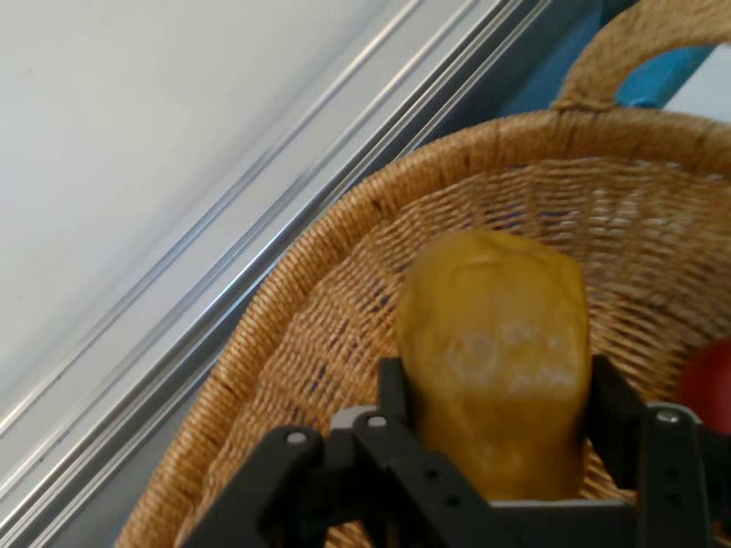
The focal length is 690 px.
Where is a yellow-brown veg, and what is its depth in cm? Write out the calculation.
Location: (495, 348)
Opposite edges: (402, 364), (591, 364)
Apparent span = 591 − 402 = 189 px
Physical span ≈ 4.4 cm
Distance = focal length × physical span ÷ apparent span = 690 × 4.4 ÷ 189 = 16.1 cm
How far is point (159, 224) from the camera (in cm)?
42.8
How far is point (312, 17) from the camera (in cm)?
43.7
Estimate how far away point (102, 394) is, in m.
0.385
